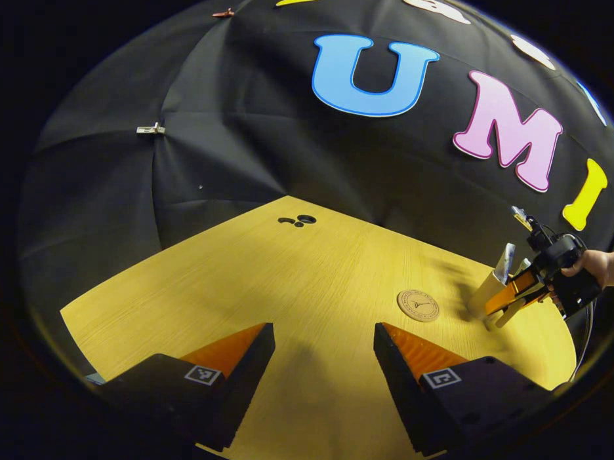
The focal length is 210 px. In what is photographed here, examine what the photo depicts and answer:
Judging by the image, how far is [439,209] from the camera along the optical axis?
0.507m

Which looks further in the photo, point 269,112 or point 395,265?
point 269,112

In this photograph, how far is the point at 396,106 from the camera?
39.5 cm

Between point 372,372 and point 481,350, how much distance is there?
0.210 m

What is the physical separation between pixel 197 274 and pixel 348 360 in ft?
0.860

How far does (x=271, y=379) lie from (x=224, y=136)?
26.04 inches

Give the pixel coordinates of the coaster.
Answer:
(419, 305)

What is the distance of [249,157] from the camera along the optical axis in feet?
1.951

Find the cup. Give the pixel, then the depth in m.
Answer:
(488, 292), 0.271 m

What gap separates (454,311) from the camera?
0.297 metres

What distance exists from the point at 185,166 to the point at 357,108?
0.520 meters

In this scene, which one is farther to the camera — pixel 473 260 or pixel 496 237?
pixel 473 260

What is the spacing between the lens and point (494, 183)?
0.385 metres

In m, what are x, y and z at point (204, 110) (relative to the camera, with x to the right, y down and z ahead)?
(-0.326, -0.414, 0.491)

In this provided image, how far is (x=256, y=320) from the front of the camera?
0.812ft

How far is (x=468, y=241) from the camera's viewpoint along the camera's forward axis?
51.1 cm

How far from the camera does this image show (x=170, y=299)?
0.238m

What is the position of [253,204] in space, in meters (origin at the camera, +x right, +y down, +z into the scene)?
(-0.175, -0.093, 0.664)

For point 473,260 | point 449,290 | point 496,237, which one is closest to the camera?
point 449,290
